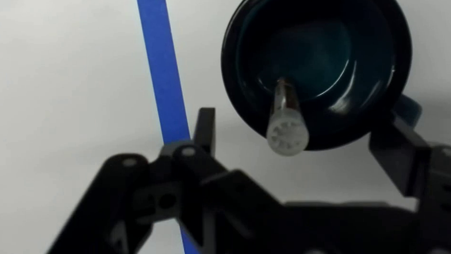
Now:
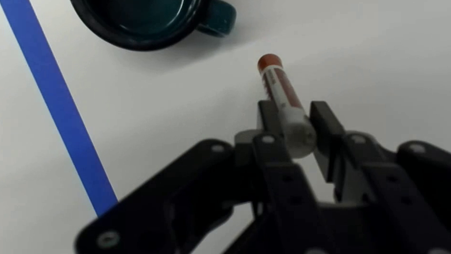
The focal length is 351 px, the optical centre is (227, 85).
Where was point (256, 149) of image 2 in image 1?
on the gripper
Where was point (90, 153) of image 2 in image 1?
hidden
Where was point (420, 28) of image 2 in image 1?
out of view
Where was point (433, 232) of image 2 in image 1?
on the gripper
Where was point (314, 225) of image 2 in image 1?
on the gripper
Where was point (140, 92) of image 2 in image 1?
[266, 160]
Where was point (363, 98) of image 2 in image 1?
out of view
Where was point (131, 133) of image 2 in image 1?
hidden
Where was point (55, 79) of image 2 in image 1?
[180, 126]
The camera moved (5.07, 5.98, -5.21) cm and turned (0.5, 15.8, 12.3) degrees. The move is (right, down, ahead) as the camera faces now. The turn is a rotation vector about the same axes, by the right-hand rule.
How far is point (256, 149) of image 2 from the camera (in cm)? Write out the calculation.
Same point in image 1: it moves with the camera, so can't triangulate
Depth ~ 12.0 cm
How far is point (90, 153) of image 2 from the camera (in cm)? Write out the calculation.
Same point in image 1: hidden, so can't triangulate
Depth ~ 34.8 cm
